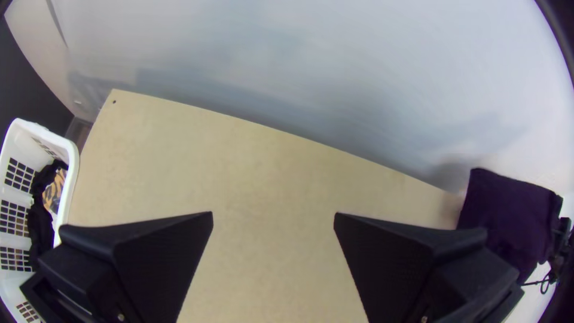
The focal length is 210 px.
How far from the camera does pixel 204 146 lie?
0.30 metres

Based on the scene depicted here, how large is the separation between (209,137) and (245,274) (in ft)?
0.68

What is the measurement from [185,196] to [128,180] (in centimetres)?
9.7

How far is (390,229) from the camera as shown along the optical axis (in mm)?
63

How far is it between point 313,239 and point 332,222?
4.4 centimetres

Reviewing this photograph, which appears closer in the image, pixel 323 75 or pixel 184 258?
pixel 184 258

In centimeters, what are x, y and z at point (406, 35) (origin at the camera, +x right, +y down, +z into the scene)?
(20.6, -19.9, 21.9)

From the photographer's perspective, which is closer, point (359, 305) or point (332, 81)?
point (359, 305)

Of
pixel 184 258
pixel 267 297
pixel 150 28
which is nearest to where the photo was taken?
pixel 184 258

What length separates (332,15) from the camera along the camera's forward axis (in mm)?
233

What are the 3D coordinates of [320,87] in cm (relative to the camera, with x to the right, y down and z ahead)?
(9.7, -15.6, 38.6)

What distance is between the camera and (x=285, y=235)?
28.9 cm

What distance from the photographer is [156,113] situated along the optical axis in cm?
29.4

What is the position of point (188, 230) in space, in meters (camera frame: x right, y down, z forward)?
(-0.035, 0.027, 0.079)

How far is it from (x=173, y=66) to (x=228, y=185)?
1.017ft

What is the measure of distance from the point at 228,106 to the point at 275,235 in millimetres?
341

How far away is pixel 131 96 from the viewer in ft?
0.95

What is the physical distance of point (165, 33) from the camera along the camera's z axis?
0.977 feet

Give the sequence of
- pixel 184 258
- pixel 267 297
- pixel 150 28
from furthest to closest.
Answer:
pixel 150 28 → pixel 267 297 → pixel 184 258

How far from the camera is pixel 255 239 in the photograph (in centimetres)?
27.8

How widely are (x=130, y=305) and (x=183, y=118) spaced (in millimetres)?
307

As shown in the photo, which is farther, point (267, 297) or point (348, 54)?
point (348, 54)

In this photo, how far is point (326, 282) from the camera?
280 mm
